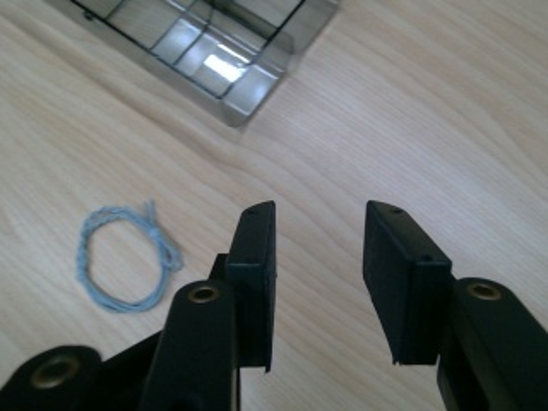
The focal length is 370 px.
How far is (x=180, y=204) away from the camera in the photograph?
217 millimetres

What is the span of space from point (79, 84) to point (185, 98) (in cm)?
6.9

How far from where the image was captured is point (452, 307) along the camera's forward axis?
6.8 centimetres

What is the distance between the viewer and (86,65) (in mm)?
241

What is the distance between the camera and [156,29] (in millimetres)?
245

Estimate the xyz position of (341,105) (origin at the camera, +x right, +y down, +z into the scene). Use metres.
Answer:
(0.042, -0.062, 0.228)

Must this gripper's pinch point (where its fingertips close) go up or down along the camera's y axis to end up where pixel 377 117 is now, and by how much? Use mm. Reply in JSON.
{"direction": "up", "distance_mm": 61}

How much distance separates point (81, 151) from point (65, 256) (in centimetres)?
6.3

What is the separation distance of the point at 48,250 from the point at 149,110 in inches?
3.93

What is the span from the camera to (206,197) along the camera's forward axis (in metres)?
0.22

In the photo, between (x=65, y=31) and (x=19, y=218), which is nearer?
(x=19, y=218)

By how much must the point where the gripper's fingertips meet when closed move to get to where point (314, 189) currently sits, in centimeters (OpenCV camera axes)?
(1.0, -1.6, 10.4)

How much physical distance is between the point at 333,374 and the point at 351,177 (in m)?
0.11

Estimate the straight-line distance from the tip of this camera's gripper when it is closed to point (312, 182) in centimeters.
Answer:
10.8

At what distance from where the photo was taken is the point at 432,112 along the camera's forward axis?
0.23 m

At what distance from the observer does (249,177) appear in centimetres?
22.0

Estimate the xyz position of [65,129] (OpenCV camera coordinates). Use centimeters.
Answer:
(-12.7, -4.7, 23.1)

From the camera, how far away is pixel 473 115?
224 millimetres

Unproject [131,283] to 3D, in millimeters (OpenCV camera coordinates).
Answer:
(-78, 43, 207)

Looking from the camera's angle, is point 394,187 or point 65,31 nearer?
point 394,187

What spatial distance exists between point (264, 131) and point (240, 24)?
0.08 meters

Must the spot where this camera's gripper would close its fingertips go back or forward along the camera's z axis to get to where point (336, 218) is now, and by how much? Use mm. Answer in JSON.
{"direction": "forward", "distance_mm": 100}

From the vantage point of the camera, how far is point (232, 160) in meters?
0.22

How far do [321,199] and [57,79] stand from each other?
0.18m

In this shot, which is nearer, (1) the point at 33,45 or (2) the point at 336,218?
(2) the point at 336,218
